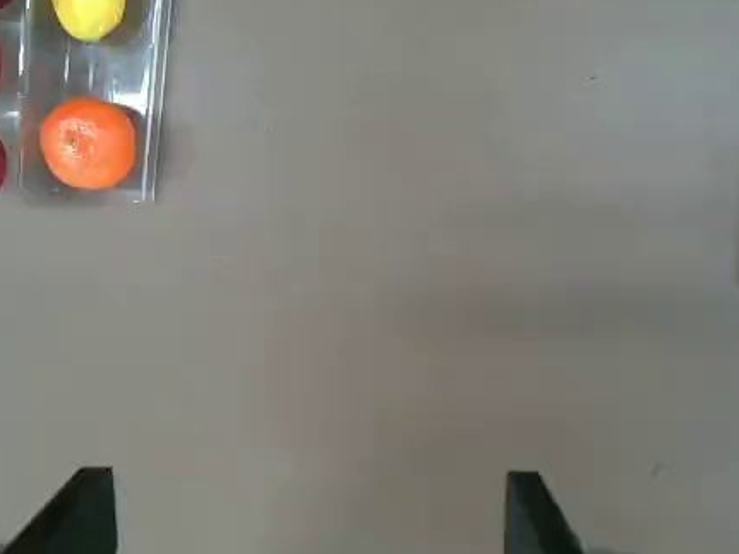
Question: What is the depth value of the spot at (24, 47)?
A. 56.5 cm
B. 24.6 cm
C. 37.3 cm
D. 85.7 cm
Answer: A

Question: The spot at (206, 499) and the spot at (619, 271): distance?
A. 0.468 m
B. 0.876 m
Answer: A

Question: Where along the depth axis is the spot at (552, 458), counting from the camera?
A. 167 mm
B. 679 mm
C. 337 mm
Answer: B

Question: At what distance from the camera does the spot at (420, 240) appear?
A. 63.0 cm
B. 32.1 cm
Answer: A

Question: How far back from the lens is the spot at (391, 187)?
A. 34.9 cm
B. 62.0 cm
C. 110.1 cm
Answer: B

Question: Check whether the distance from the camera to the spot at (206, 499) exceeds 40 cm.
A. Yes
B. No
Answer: A

